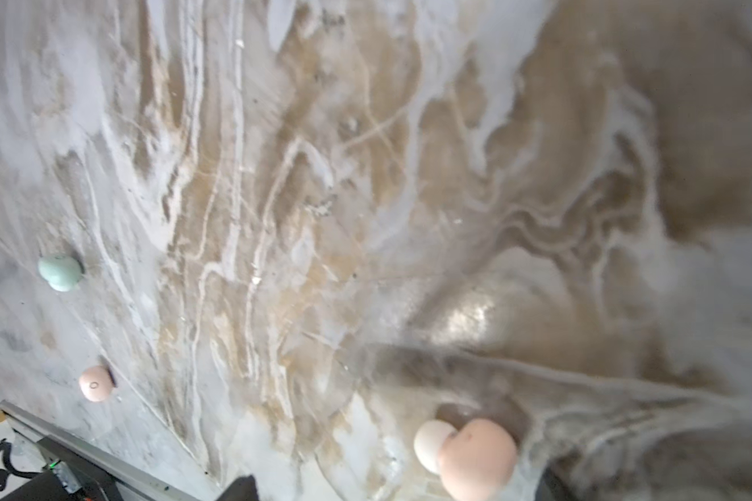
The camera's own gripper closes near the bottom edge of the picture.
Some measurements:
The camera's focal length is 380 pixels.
> Need the left-right offset of the pale pink earbud at 479,466 wrt the fingertips.
1: 0.021 meters to the left
2: 0.021 meters to the right
2
> If we only count the gripper's forward direction, how far is the mint earbud at 59,274 from the fingertips?
1: 0.385 meters
2: 0.120 meters
3: 0.215 meters
2
> What depth would a depth sensor at the camera report for the pale pink earbud at 479,466?
1: 0.027 meters
2: 0.094 meters
3: 0.062 meters
4: 0.041 meters
2
> Which way is the mint earbud at 59,274 from the fingertips, left or right, and how far?
1: 0.175 meters to the right
2: 0.175 meters to the left
2
> If I want the jaws centered on the pale pink earbud at 479,466 vertically in the wrist view, how far up or down do I go?
0.006 meters up
